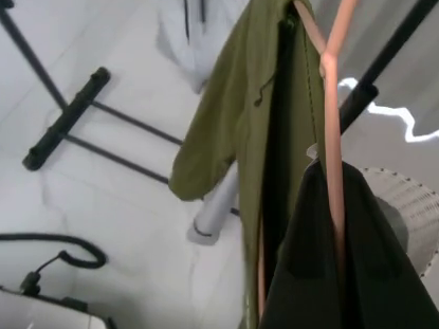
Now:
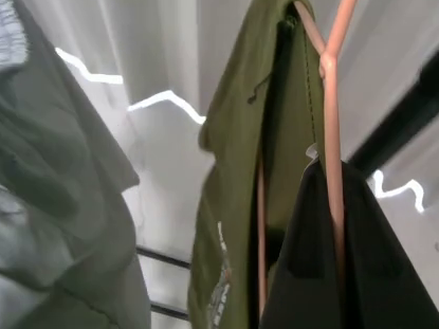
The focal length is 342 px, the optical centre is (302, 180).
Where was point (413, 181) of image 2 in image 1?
out of view
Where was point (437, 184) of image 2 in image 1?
out of view
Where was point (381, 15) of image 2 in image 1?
out of view
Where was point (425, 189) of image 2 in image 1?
out of view
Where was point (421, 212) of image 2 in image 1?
out of view
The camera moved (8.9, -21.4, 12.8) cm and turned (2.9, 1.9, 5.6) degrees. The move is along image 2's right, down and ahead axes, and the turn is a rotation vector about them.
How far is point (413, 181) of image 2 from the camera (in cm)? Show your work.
Match in image 1: out of view, so can't triangulate
Estimated depth ≈ 139.3 cm
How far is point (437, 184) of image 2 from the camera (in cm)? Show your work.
Match in image 1: out of view, so can't triangulate
Estimated depth ≈ 134.9 cm
